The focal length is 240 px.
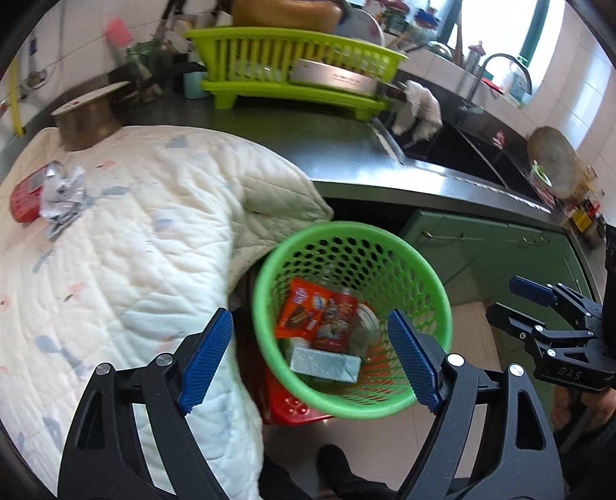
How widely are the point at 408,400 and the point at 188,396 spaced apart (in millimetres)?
249

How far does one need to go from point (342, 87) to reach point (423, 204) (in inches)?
10.36

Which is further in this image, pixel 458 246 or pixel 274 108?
pixel 458 246

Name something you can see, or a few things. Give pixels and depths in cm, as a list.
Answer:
- green basket (443, 304): 29.9 cm
- orange wrappers (303, 313): 38.4 cm

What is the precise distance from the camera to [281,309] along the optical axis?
37.5 cm

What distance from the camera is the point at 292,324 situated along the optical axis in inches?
15.14

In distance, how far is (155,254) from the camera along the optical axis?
18.6 cm

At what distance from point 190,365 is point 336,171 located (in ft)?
1.008

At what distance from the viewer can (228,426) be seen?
0.495 feet

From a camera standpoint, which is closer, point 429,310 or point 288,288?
point 429,310

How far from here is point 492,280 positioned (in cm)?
81.1

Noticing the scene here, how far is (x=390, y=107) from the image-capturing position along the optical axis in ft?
1.344

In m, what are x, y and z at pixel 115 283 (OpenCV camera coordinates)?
(-0.178, 0.032, 0.162)

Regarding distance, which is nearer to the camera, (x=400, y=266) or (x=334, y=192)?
(x=334, y=192)

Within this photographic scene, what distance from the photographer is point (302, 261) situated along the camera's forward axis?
0.356 m

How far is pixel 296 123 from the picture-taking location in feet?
1.288

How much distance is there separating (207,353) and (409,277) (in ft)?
1.108

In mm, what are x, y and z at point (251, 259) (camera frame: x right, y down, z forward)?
(-105, 18, 421)
